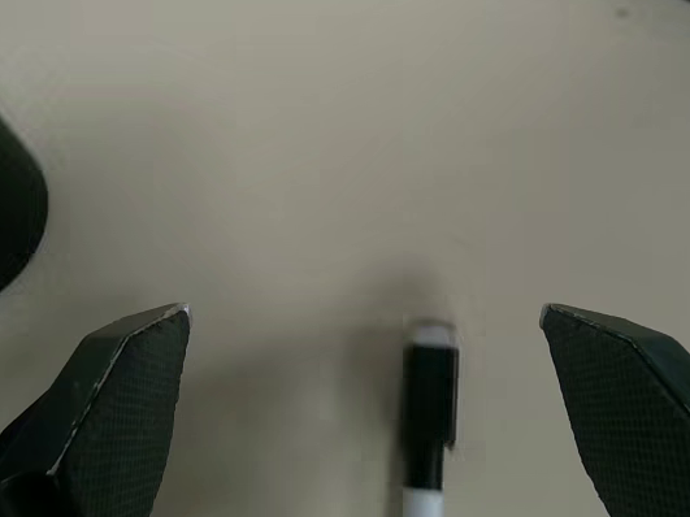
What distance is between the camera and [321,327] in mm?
126

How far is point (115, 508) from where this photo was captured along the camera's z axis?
0.06 m

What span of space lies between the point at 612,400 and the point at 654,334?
12mm

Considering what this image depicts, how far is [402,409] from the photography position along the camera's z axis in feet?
0.40

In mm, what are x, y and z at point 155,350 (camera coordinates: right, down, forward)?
(-31, 15, 81)

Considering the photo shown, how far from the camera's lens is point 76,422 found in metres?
0.06

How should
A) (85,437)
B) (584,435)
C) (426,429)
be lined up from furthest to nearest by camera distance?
(426,429)
(584,435)
(85,437)

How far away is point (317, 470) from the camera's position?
0.11m

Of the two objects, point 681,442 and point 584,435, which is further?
point 584,435

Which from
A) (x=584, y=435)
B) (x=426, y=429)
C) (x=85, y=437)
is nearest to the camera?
(x=85, y=437)

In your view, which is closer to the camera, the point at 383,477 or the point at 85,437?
the point at 85,437

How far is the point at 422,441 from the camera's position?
0.11 meters

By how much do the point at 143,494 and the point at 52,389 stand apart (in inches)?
0.85

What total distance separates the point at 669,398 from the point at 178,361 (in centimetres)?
7.7

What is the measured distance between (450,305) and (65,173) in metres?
0.11

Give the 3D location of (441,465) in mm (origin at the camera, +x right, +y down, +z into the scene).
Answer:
(21, 46, 113)

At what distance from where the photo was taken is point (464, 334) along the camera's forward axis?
0.13 meters

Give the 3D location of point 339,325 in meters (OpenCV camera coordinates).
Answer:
(-0.001, 0.017, 0.127)

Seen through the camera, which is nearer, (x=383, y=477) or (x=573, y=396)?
(x=573, y=396)

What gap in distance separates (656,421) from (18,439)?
8.0 cm

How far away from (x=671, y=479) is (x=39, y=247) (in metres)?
0.14

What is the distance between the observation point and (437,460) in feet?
0.37

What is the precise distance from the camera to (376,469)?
0.12 m
